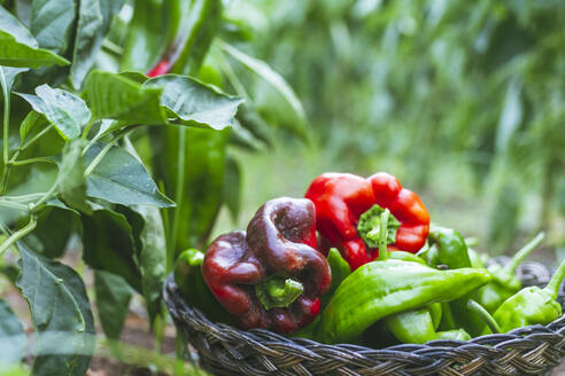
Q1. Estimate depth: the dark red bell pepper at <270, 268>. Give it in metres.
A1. 0.566 metres

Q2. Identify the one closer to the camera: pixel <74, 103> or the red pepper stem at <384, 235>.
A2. Pixel <74, 103>

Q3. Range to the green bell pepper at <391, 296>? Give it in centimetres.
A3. 56.6 centimetres

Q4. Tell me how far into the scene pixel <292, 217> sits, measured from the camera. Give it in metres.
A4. 0.582 metres

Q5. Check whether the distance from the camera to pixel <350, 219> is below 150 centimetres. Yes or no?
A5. Yes

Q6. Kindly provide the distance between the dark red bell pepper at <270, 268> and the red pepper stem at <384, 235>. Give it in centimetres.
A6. 9.7 centimetres

